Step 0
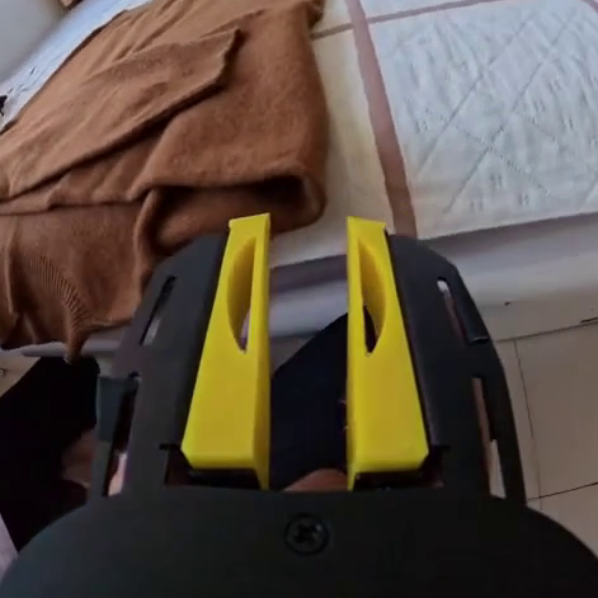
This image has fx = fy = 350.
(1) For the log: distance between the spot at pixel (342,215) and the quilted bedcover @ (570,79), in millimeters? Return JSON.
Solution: {"estimate_mm": 157}
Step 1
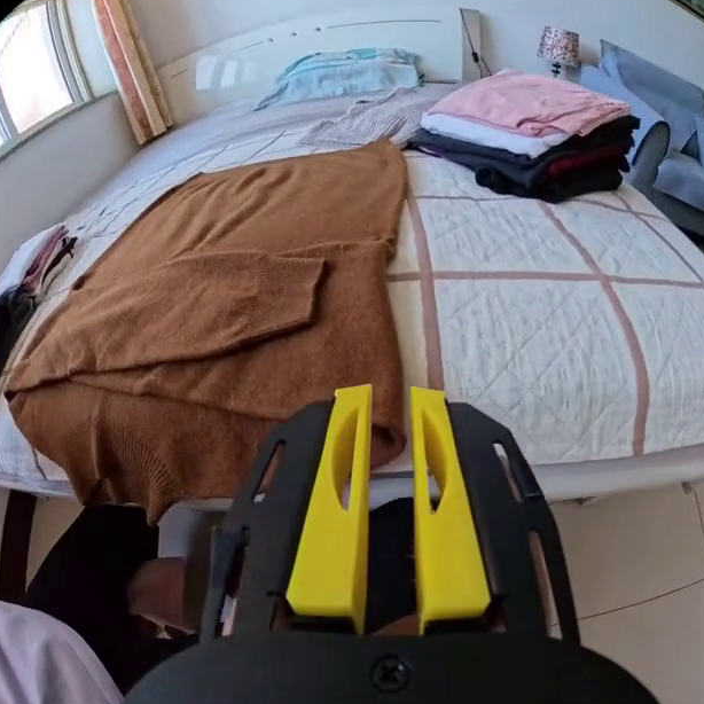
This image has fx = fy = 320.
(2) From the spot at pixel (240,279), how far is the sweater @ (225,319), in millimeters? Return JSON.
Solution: {"estimate_mm": 54}
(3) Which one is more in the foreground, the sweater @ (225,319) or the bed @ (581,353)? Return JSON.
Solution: {"estimate": "bed"}
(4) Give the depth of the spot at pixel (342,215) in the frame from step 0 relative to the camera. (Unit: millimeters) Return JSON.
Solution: {"estimate_mm": 191}
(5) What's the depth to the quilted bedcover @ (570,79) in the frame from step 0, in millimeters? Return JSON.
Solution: {"estimate_mm": 136}
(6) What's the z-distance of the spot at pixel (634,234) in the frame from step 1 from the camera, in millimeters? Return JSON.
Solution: {"estimate_mm": 318}
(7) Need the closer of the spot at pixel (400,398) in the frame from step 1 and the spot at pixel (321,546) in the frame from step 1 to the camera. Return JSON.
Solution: {"estimate": "spot at pixel (321,546) in the frame from step 1"}
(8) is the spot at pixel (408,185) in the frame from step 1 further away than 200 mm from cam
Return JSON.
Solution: {"estimate": true}
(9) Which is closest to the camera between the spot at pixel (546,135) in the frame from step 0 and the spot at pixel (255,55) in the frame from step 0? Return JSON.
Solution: {"estimate": "spot at pixel (546,135) in the frame from step 0"}
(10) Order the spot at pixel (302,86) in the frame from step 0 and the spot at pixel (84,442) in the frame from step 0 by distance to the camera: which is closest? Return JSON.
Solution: {"estimate": "spot at pixel (302,86) in the frame from step 0"}
